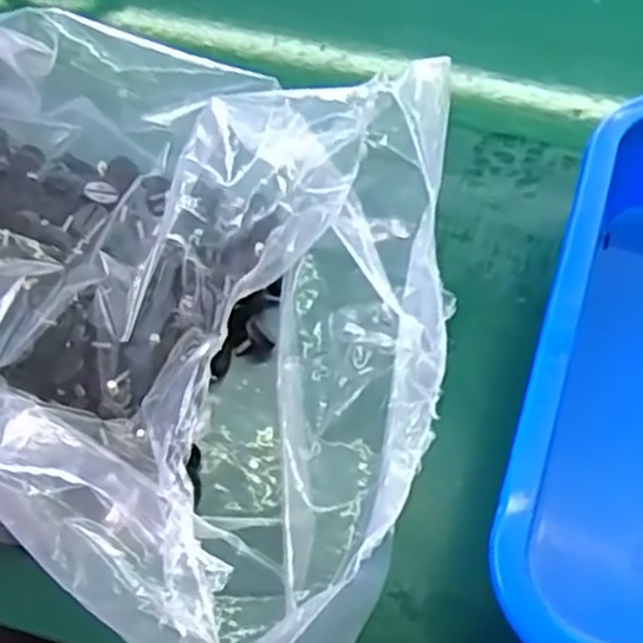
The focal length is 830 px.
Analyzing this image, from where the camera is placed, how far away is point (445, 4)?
0.52 metres

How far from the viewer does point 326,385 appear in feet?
1.20

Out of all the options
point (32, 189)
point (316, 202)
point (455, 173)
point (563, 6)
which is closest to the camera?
point (316, 202)

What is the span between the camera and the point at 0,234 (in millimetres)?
367

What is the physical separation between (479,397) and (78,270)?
19.0 cm

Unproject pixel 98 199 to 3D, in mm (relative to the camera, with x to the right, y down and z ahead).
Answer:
(-108, -59, 398)

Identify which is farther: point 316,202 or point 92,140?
point 92,140

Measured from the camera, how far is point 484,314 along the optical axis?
1.343ft

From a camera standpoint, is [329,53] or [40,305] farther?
[329,53]

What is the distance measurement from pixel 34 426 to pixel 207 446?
0.08 metres

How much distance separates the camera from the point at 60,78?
1.160ft

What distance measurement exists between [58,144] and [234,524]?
0.674 feet

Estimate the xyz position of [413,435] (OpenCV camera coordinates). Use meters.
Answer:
(0.036, 0.047, 0.347)

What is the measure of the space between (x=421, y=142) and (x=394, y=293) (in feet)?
0.21

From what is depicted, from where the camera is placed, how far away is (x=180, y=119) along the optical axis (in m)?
0.36

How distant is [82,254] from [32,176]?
0.06m

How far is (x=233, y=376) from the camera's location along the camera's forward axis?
380 mm

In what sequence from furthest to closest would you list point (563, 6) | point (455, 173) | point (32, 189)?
point (563, 6) > point (455, 173) > point (32, 189)

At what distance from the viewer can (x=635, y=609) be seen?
1.123 ft

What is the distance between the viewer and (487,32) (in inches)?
20.25

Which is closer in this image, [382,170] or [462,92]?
[382,170]

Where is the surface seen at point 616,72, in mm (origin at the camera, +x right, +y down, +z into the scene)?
(160, -137, 518)

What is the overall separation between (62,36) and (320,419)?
0.19 metres
